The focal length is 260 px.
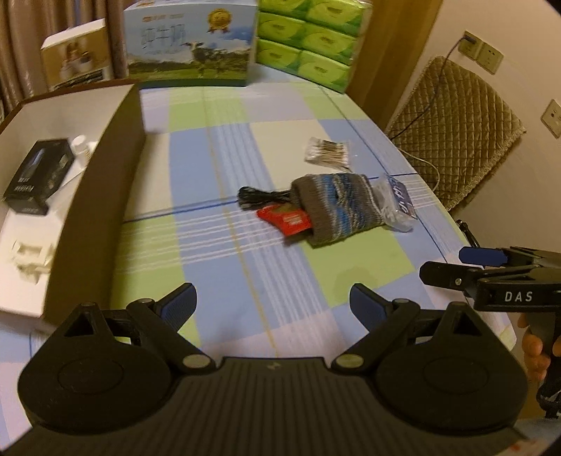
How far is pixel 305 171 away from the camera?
1.305 feet

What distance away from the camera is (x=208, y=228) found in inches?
12.28

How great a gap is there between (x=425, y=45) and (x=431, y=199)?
2.402ft

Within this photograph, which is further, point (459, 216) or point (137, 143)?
point (459, 216)

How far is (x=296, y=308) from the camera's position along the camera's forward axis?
27.0 centimetres

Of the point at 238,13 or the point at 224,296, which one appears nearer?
the point at 224,296

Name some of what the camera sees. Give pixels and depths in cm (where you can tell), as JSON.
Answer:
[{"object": "black carton", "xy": [37, 179]}, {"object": "white bottle", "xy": [80, 142], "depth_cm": 29.6}, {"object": "black cable", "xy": [260, 195]}, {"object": "red packet", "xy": [285, 221], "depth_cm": 29.6}, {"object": "knitted blue-grey pouch", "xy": [339, 206], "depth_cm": 32.8}, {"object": "milk carton box", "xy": [190, 41], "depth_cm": 41.2}]

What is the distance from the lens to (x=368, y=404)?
4.4 cm

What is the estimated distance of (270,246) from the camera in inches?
12.28

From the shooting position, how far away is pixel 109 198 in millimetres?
245

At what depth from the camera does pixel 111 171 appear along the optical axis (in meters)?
0.25

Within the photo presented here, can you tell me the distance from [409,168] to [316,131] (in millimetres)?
198

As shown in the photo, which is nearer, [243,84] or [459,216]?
[243,84]

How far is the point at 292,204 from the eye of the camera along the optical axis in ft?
1.06

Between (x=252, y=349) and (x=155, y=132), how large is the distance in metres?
0.37

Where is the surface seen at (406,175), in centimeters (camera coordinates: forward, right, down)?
(44.6, 25.1, -8.9)

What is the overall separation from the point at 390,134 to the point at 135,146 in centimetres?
91.0

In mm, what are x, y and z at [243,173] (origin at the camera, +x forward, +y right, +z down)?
(372, -45, -71)
